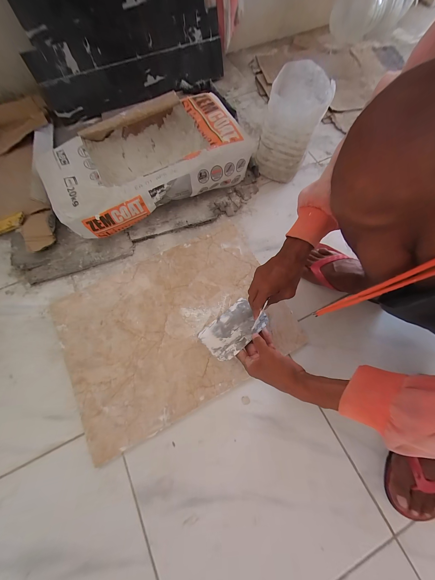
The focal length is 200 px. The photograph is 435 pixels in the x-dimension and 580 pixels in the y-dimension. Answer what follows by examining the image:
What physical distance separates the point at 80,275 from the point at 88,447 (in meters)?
0.376

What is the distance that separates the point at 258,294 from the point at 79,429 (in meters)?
0.455

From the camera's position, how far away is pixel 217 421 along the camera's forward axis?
1.344 feet

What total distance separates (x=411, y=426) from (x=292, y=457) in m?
0.264

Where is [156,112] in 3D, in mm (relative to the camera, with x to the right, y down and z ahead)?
(-164, -475, 532)

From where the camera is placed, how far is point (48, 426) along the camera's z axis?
1.334ft

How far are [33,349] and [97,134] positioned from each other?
54.8cm

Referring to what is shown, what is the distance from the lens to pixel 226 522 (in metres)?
0.362

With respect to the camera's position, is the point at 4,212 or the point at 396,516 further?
the point at 4,212

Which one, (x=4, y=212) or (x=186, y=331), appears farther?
(x=4, y=212)

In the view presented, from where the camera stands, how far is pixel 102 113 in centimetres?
64.9

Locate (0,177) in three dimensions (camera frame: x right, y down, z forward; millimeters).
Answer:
(-627, -324, 572)

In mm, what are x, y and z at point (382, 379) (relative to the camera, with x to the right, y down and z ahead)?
(212, 115, 255)

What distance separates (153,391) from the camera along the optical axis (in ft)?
1.373

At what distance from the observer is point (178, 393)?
417mm

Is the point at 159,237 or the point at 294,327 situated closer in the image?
the point at 294,327

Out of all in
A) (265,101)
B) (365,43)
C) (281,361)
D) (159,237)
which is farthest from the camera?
(365,43)

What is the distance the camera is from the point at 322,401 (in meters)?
0.290

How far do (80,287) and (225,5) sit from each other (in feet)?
3.257

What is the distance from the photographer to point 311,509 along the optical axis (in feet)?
1.191

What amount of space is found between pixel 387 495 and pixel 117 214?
2.526ft

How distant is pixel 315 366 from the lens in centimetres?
44.5

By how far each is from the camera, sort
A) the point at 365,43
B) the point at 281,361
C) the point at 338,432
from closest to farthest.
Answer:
1. the point at 281,361
2. the point at 338,432
3. the point at 365,43
